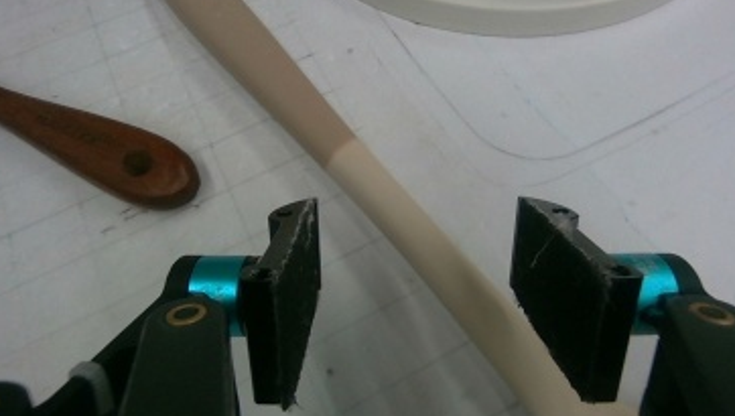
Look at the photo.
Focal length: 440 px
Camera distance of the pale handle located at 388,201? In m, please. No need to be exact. 0.12 meters
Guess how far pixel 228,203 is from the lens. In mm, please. 145 millimeters
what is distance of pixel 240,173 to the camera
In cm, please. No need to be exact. 15 centimeters
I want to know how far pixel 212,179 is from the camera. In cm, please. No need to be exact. 15 centimeters
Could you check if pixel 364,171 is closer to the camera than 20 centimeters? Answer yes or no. yes
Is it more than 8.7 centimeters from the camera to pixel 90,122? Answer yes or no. yes
